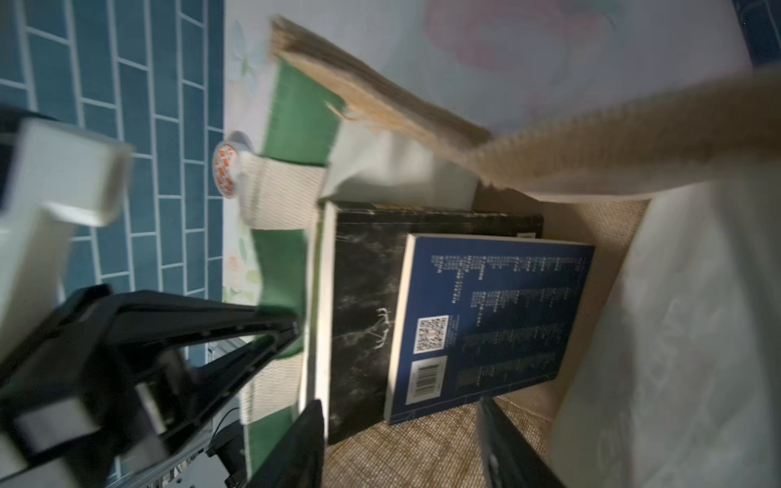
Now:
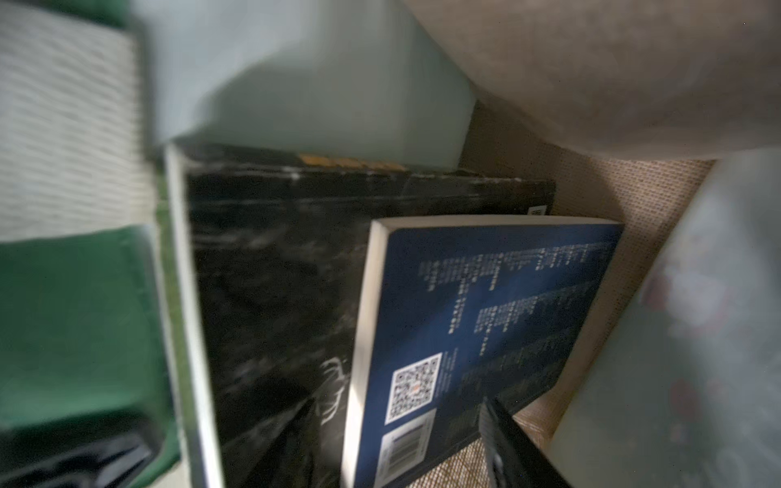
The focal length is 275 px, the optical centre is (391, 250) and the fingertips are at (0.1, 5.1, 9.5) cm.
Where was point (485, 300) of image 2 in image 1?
[476, 285]
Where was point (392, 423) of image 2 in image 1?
[418, 355]
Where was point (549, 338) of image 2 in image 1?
[538, 328]
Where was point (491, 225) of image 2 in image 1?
[475, 239]
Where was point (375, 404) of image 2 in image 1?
[407, 337]
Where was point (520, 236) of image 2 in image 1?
[497, 247]
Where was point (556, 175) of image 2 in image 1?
[543, 213]
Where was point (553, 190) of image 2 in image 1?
[540, 223]
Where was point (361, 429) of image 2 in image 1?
[399, 351]
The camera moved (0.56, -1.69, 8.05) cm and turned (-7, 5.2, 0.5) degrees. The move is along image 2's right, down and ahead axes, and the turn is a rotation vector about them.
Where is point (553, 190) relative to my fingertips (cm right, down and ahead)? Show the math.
Same point in image 1: (540, 223)
Lens distortion: small
With the camera's turn undone = (540, 223) rotated by (7, -5.2, -0.5) degrees = (511, 189)
Parallax in x = 511 − 553 = -42 px
Pixels from centre = 511 − 391 = 120 px
Depth = (focal length × move right − pixels from centre × move ahead) ÷ parallax = (275 × 0.56 − 120 × 8.05) ÷ (-42) = (154 − 966) ÷ (-42) = -812 ÷ (-42) = 19.3 cm
Right of the camera ≈ 11.4 cm
Down from the camera ≈ -3.9 cm
From the fingertips = (right, down, depth) − fingertips = (11.4, -3.9, 19.3) − (0.1, 5.1, 9.5) = (11.3, -9.0, 9.8) cm
Between the fingers? no
